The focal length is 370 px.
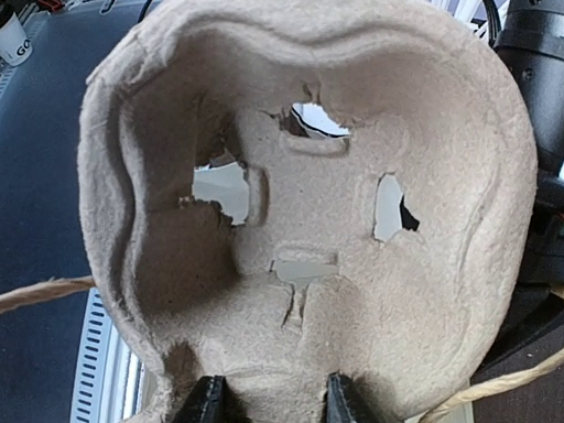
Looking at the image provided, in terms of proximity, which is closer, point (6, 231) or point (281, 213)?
point (281, 213)

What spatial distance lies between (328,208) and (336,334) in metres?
0.036

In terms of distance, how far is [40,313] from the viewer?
400 millimetres

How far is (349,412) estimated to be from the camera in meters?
0.074

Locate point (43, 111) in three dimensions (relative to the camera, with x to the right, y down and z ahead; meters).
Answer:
(-0.404, -0.166, 0.528)

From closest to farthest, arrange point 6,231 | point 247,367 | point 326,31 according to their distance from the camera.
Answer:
1. point 326,31
2. point 247,367
3. point 6,231

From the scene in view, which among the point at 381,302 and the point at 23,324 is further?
the point at 23,324

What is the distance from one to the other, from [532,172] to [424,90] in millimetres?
30

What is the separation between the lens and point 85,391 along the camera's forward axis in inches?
14.34

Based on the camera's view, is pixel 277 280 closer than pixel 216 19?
No

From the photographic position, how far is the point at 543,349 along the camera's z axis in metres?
0.363

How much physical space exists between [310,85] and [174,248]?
5.6cm

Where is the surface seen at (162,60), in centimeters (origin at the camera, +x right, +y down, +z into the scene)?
(-2.6, -3.3, 7.4)

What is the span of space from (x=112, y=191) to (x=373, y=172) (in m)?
0.067

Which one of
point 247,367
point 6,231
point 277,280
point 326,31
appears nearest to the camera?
point 326,31

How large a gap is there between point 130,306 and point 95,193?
0.031 metres

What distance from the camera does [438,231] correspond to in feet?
0.282

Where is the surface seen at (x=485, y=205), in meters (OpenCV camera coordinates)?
(0.044, -0.001, 0.072)

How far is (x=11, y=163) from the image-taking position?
1.613 feet

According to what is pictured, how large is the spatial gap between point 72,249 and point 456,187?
1.561 ft

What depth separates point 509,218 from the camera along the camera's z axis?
69 millimetres

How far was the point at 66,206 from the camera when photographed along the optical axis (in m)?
0.457

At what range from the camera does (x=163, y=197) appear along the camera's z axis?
0.310 ft
